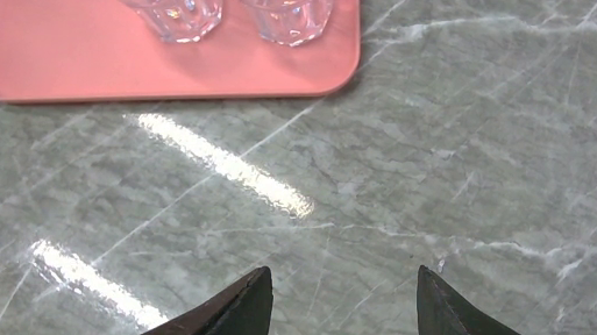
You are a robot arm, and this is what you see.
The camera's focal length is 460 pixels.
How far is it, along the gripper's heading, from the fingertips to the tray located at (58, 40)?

26.4 cm

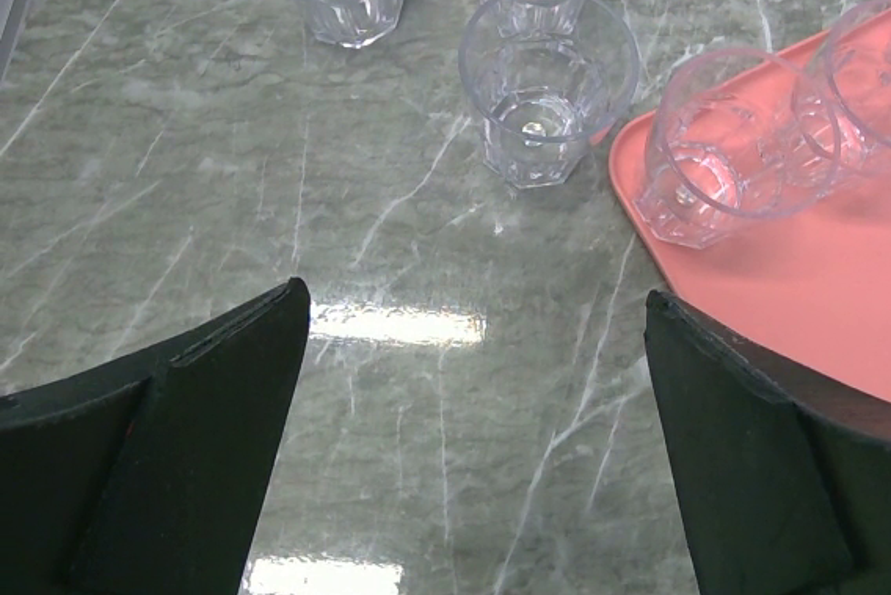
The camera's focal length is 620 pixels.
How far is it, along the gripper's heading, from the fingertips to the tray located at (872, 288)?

11.7 cm

